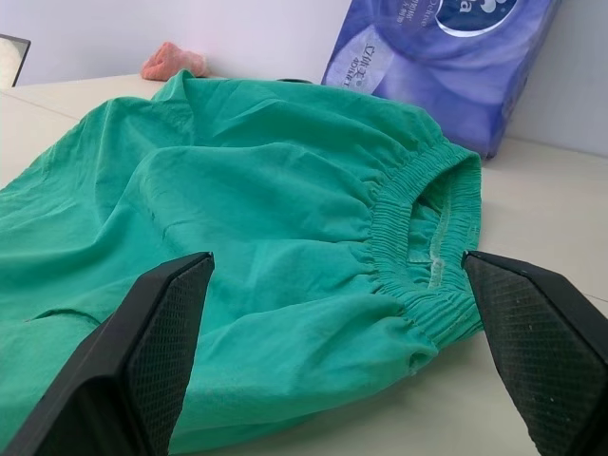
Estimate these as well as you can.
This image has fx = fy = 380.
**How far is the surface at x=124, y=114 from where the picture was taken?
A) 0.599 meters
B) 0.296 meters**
B) 0.296 meters

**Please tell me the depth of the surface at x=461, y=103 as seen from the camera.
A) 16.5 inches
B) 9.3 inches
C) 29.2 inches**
A) 16.5 inches

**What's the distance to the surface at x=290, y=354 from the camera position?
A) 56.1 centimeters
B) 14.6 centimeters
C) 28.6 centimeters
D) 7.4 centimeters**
B) 14.6 centimeters

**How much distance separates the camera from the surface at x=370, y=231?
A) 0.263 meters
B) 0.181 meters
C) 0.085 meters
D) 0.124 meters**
A) 0.263 meters

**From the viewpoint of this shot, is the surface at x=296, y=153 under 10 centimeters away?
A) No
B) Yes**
A) No

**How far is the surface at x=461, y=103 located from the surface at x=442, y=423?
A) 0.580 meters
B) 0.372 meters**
B) 0.372 meters

